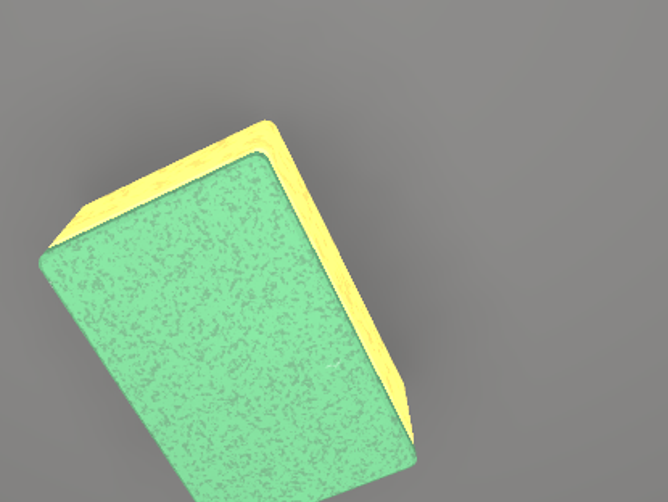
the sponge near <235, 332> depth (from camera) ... 184 mm.
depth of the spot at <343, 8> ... 195 mm.
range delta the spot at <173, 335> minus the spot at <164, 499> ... -63 mm.
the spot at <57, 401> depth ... 233 mm.
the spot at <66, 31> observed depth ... 196 mm.
